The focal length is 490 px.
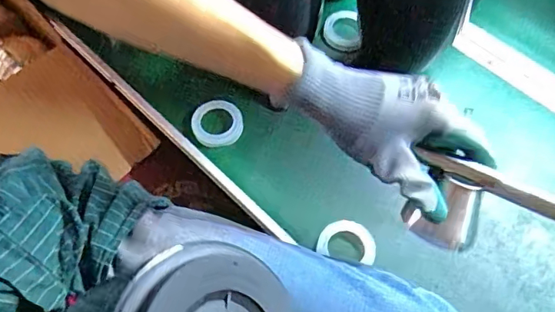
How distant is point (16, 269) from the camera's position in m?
0.378

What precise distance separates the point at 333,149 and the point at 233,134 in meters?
0.117

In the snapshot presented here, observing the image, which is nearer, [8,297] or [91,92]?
[8,297]

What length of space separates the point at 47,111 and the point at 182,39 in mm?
390

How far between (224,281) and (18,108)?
0.539 m

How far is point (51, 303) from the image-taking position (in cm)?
38.8

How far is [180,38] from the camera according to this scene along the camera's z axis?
0.371m

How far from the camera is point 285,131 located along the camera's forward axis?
1.913 feet

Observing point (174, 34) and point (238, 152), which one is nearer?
point (174, 34)

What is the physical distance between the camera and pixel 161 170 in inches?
24.76

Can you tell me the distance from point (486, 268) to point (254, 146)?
0.919ft

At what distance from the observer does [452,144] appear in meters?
0.377

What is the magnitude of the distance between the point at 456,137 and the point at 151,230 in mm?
269

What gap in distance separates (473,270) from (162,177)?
380 mm

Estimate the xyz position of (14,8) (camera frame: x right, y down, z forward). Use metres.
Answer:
(-0.410, -0.229, 0.765)

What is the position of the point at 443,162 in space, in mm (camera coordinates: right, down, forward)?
(132, 5, 389)

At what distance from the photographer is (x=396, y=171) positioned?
1.226 ft

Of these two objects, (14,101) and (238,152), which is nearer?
(238,152)

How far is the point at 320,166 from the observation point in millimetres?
561

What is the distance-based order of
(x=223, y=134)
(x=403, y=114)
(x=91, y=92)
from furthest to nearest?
(x=91, y=92) → (x=223, y=134) → (x=403, y=114)

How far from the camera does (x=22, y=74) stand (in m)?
0.712

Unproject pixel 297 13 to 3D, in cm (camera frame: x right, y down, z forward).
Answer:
(2.0, -13.9, 47.7)

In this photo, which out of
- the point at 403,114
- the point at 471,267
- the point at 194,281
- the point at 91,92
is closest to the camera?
the point at 194,281
